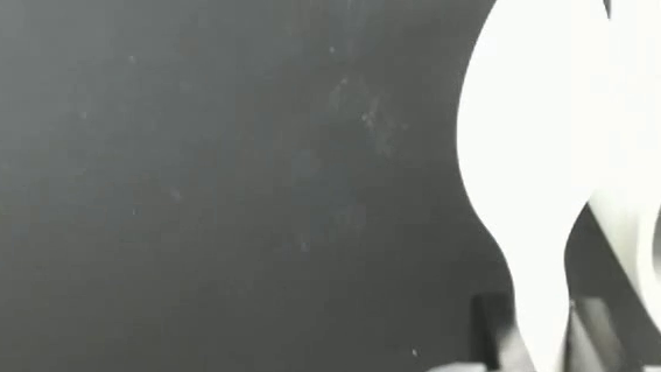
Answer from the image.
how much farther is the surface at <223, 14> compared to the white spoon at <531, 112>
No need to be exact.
6 inches
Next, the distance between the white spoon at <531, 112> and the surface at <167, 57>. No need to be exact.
7 inches
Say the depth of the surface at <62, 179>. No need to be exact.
13 inches
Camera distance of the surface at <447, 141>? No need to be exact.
13 inches
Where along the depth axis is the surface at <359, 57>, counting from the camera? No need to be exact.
12 inches
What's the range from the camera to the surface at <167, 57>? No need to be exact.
13 inches
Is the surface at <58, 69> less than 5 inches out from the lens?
nope
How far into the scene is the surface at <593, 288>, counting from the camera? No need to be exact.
14 inches
